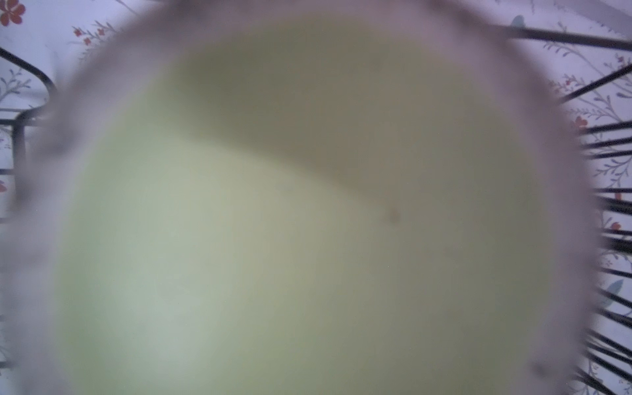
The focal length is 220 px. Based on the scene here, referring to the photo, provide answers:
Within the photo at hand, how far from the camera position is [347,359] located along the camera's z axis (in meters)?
0.117

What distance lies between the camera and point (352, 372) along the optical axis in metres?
0.116

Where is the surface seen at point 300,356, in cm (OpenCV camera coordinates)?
(-0.4, 4.6, 6.6)

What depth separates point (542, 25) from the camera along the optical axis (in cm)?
17.4

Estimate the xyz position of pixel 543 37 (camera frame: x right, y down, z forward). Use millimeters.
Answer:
(182, -115, 175)

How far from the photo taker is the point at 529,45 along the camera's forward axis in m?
0.174

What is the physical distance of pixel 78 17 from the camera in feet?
0.471

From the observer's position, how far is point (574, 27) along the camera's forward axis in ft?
0.582

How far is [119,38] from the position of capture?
14.6 centimetres

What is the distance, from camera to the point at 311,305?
0.396 feet

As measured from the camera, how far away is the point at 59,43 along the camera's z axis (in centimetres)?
14.3
